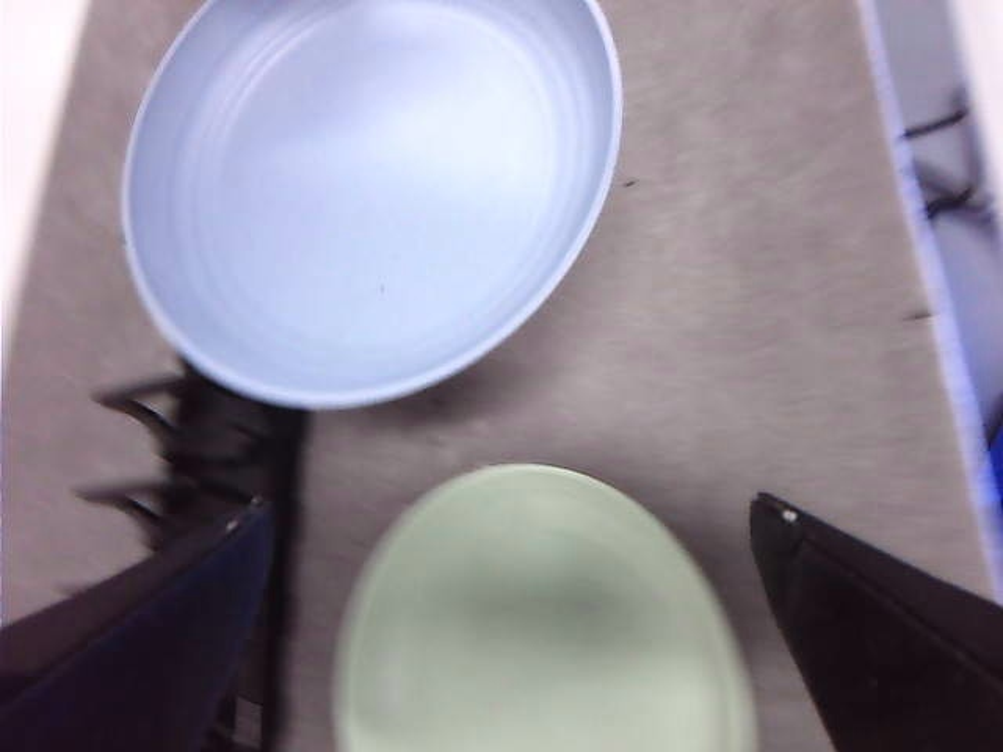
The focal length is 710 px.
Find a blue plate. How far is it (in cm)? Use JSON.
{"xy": [369, 190], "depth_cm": 30.9}
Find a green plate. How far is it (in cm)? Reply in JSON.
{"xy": [541, 618], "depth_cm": 34.1}
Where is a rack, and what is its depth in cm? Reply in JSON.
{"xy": [204, 453], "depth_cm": 45.1}
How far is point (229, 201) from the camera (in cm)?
30.6
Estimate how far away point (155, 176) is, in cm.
29.6
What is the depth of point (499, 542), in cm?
36.2
